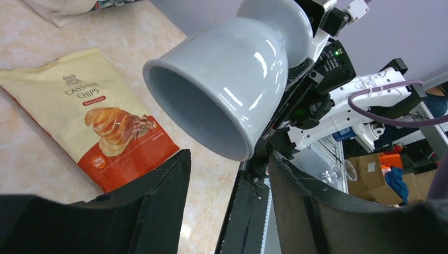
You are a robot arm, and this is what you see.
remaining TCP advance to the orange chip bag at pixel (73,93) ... 235 mm.
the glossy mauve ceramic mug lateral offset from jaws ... Left by 6 mm.
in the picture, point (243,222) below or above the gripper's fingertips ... Below.
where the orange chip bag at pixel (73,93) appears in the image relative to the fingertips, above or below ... Above.
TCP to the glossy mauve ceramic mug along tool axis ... 17 mm.
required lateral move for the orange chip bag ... Left.
